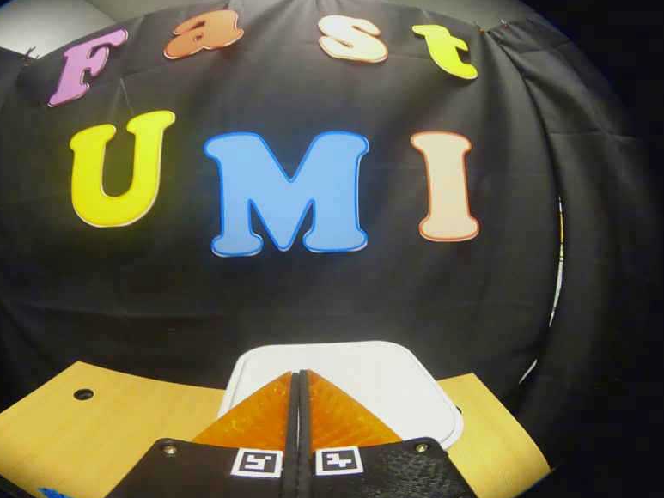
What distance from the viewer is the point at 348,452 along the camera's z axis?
63 mm

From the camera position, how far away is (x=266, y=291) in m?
0.571

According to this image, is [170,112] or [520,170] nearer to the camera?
[170,112]

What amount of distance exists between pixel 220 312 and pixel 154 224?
0.271 m

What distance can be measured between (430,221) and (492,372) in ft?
1.852

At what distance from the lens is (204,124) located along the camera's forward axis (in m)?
0.513

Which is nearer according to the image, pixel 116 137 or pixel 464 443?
pixel 464 443

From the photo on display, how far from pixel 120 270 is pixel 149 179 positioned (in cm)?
25.3

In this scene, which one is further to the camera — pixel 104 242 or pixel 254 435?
pixel 104 242

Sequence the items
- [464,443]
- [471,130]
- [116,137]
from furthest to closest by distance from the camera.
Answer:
[471,130], [116,137], [464,443]

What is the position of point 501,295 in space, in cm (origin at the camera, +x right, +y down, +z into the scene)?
(47.3, 13.8, 64.8)

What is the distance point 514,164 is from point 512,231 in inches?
8.55

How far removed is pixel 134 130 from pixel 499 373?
4.182ft

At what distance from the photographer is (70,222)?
1.525 ft

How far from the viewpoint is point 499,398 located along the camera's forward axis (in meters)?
0.664

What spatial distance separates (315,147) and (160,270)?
0.464m

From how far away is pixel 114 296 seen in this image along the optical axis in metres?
0.510

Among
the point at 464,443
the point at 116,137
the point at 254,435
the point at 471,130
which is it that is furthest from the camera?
the point at 471,130

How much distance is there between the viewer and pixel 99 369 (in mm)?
439

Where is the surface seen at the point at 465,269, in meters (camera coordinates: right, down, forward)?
(0.339, 0.054, 0.639)

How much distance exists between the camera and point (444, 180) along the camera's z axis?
61.4 cm

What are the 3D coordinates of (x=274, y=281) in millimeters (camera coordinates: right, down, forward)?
(-121, 78, 571)

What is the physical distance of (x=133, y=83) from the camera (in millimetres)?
452
